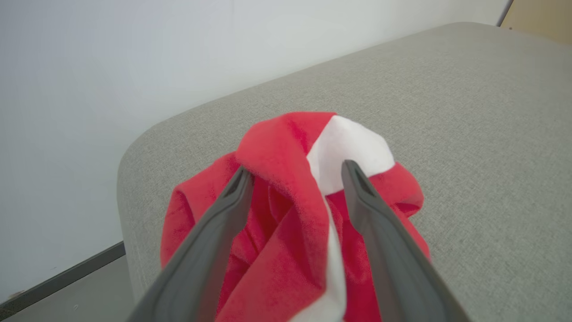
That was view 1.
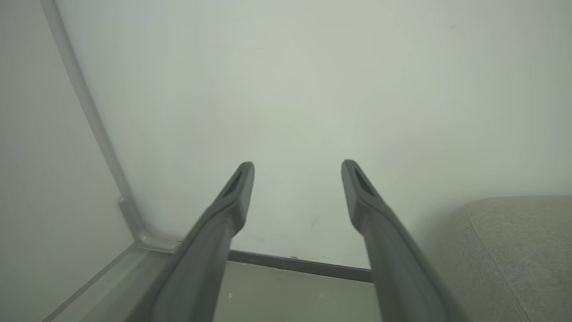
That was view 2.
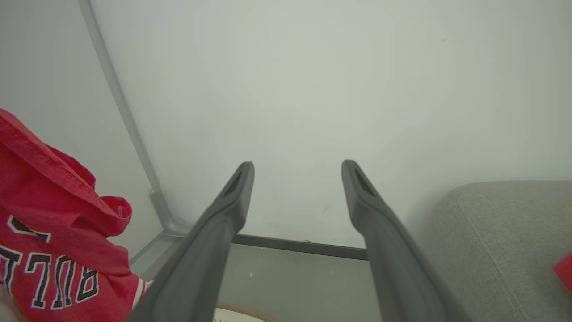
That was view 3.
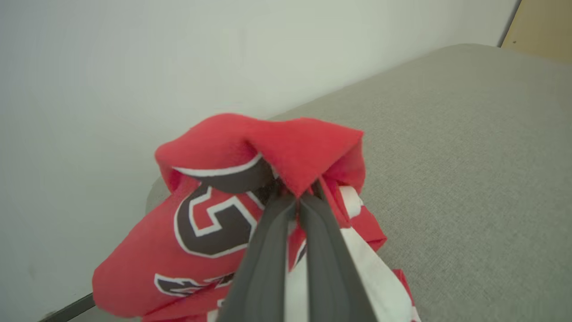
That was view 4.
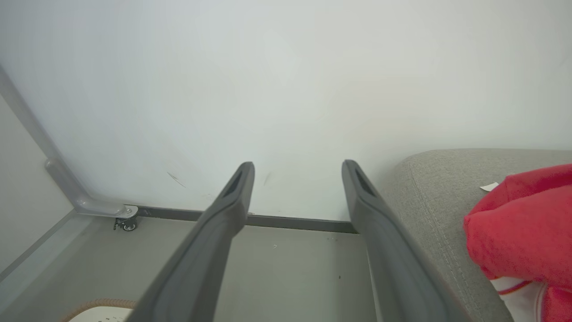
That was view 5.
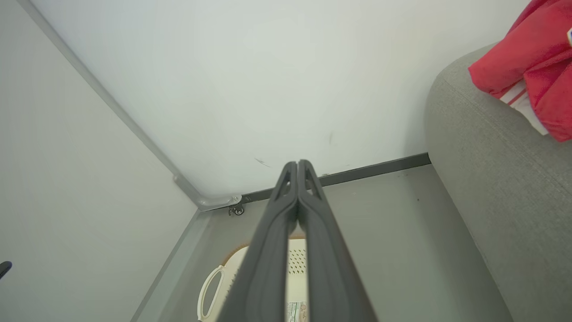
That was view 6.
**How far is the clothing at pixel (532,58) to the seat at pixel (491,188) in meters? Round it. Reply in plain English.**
Best guess: 0.15 m.

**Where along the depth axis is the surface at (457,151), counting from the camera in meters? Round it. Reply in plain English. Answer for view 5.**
Maybe 0.36 m.

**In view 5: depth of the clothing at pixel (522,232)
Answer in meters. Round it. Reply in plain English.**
It's 0.14 m away.

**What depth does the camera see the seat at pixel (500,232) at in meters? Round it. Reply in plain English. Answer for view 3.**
It's 0.30 m away.

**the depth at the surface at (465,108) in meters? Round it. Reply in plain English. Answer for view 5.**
Estimated at 0.37 m.

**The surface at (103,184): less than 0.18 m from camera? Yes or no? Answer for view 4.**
no

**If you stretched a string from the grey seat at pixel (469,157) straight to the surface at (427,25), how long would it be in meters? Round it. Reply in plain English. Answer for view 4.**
Around 0.50 m, point to point.

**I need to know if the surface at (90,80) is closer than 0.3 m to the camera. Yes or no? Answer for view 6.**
no

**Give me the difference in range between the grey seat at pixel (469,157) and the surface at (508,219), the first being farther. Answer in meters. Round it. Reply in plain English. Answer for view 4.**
Something like 0.06 m.

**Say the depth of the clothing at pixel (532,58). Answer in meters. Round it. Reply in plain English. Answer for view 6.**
Somewhere near 0.19 m.

